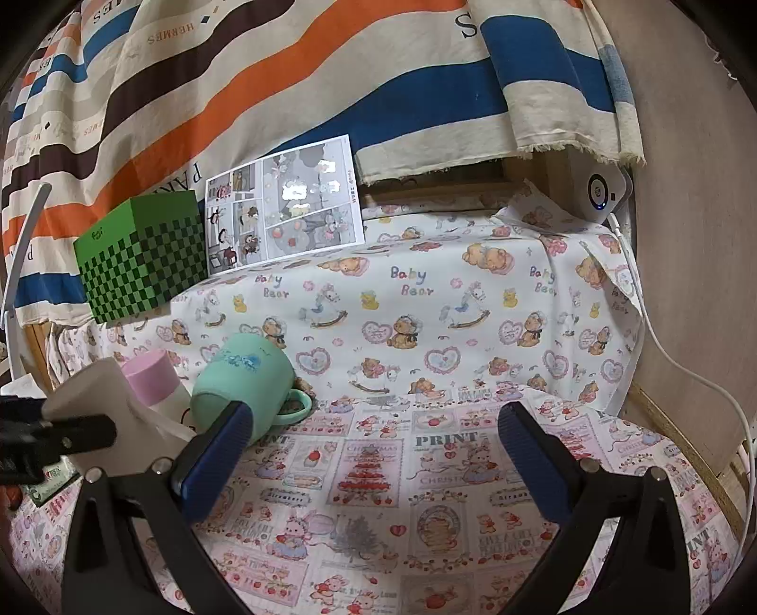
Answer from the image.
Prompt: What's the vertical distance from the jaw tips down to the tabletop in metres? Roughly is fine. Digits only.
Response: 0.11

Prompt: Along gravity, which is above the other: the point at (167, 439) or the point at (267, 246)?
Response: point at (267, 246)

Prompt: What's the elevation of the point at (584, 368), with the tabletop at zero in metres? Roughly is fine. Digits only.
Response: 0.00

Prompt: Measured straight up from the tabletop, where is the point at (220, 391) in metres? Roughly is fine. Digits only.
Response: 0.07

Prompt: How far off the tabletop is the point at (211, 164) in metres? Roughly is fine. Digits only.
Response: 0.33

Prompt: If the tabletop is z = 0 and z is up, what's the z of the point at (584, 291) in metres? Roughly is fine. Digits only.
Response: 0.10

